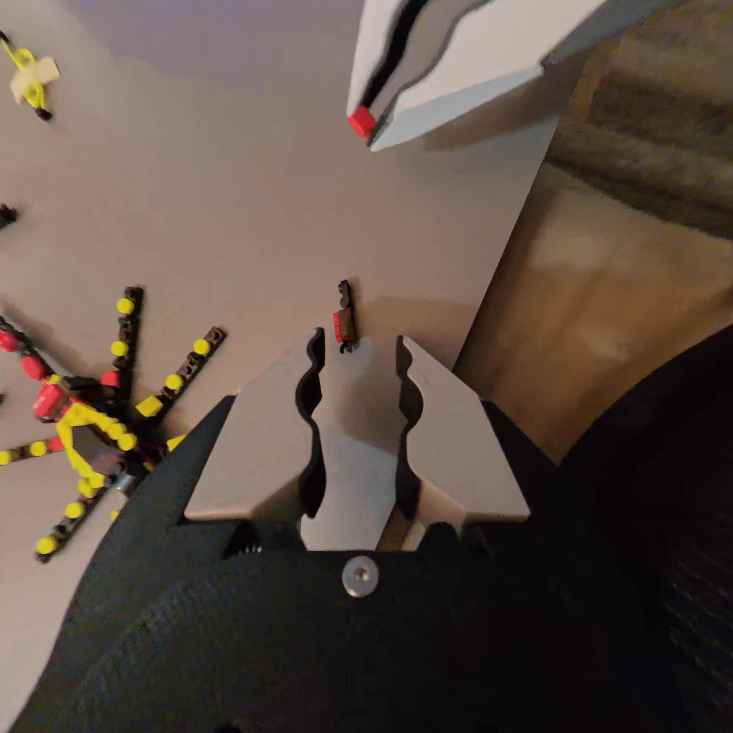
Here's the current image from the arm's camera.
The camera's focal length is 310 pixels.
Guess how far the point at [47, 12] is from the lens. Answer in cm. Digits only.
19.9
How far away does the point at [562, 372] sit from the point where this was shot (cm)? Digits only.
19.7
Say the depth of the point at [596, 202]. Answer in cm. Digits only.
22.0
Find out if the point at [54, 343] is farther than 10 centimetres from the camera
Return a boolean.
True
